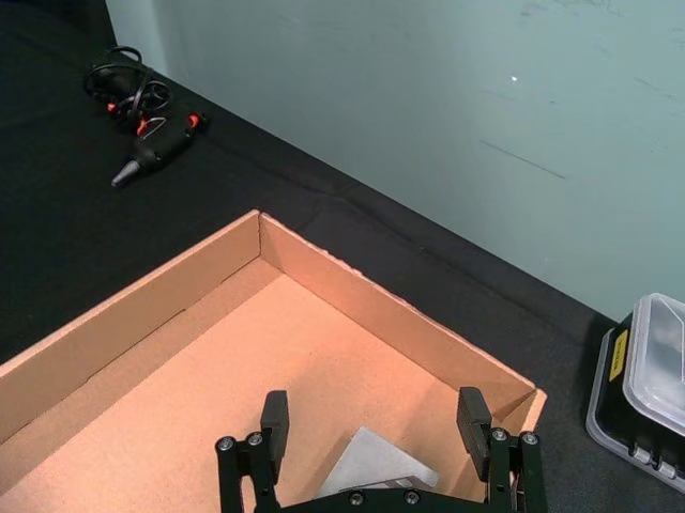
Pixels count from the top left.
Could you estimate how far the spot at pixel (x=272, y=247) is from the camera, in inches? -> 11.2 inches
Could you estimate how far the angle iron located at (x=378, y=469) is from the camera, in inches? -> 6.9 inches
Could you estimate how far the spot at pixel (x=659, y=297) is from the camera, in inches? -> 10.1 inches
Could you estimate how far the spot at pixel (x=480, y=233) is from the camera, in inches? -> 26.0 inches
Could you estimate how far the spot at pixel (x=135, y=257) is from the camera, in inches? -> 11.3 inches
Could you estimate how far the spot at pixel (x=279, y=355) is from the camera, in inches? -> 9.7 inches
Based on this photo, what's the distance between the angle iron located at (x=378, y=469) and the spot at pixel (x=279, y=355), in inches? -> 3.7 inches
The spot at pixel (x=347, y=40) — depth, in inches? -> 24.5 inches
